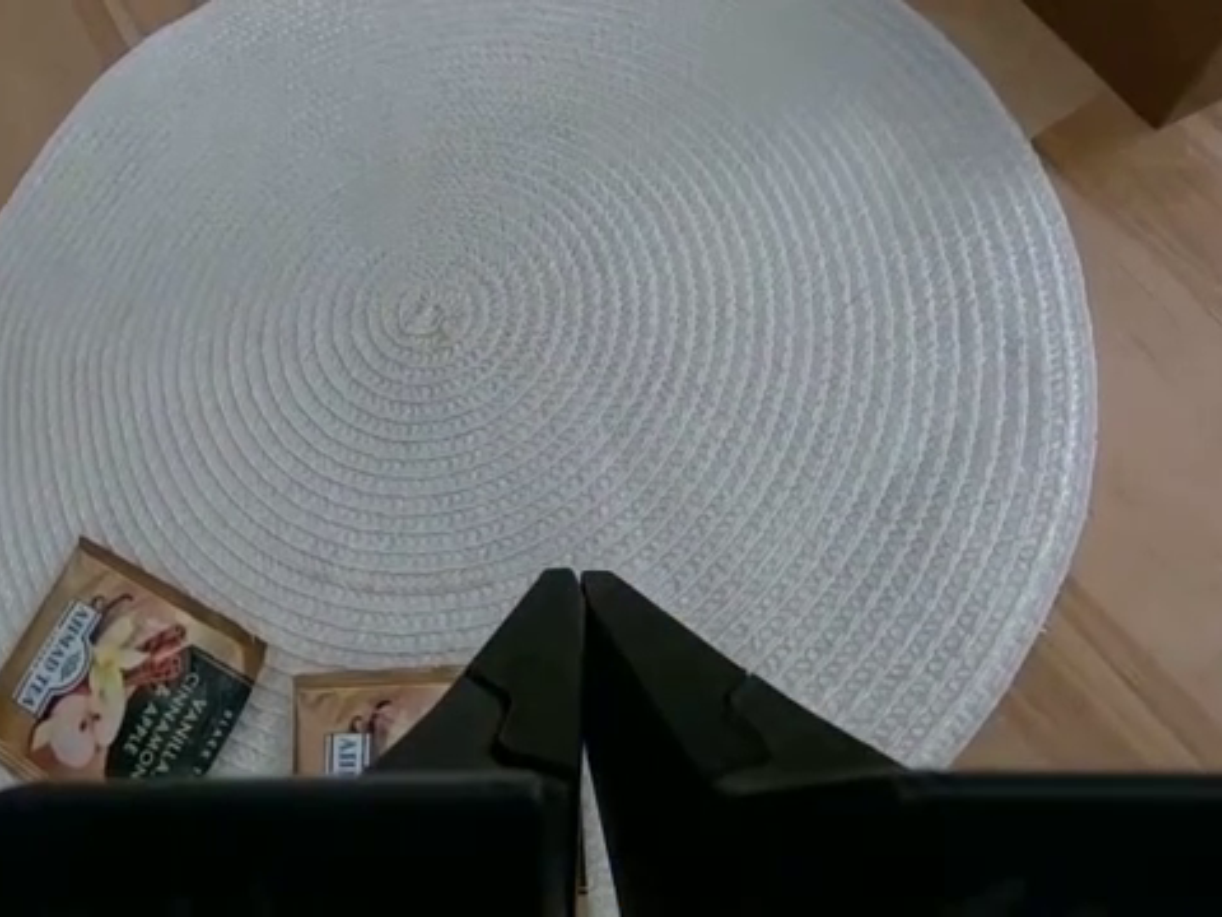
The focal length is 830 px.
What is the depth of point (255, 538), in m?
0.240
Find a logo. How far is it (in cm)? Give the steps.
Location: (57, 671)
Endpoints: (32, 711), (95, 609)
Apparent span = √((95 - 32)² + (711 - 609)²) = 120 px
Actual span ≈ 3.2 cm
Depth = focal length × actual span / apparent span = 830 × 3.2 / 120 = 22.1 cm
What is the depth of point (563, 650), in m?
0.079
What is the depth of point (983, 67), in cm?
25.5
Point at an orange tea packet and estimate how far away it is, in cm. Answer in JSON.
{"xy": [115, 699], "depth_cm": 22.6}
